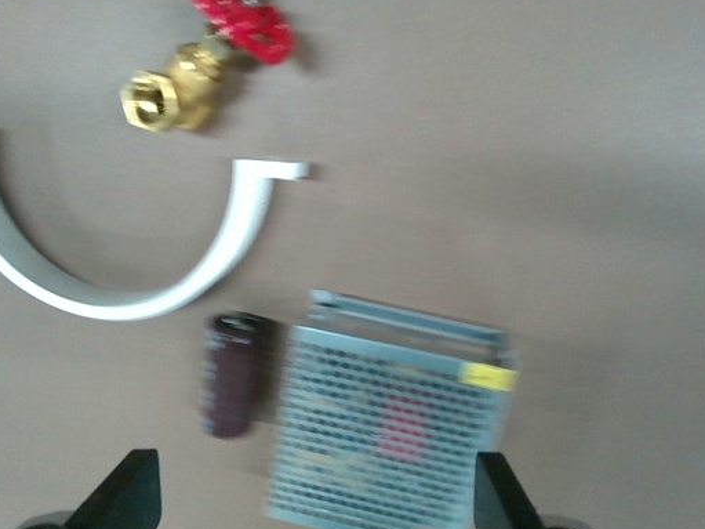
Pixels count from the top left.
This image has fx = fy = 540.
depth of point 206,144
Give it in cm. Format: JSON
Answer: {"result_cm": 26.8}
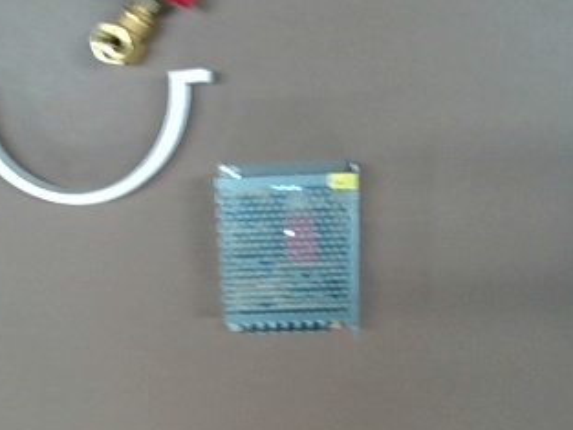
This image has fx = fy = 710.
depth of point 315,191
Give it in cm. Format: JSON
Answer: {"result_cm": 51.0}
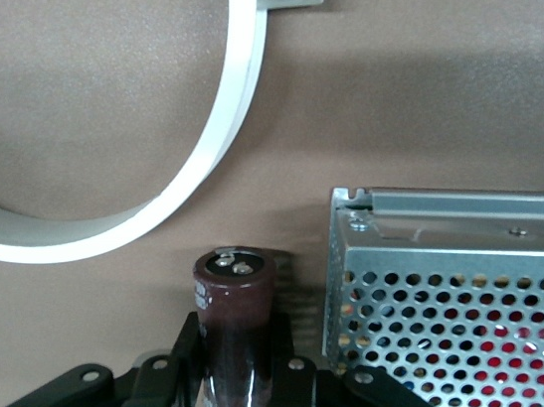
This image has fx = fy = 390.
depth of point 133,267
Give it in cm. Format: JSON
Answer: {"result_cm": 15.6}
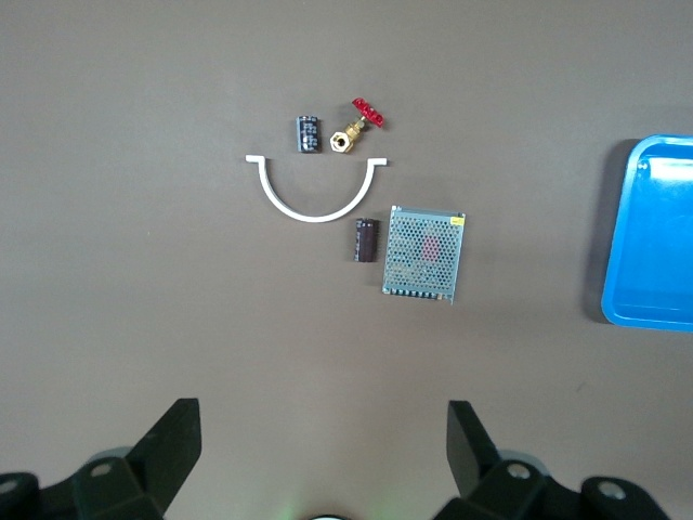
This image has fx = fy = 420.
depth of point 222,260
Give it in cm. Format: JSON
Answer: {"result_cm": 63.9}
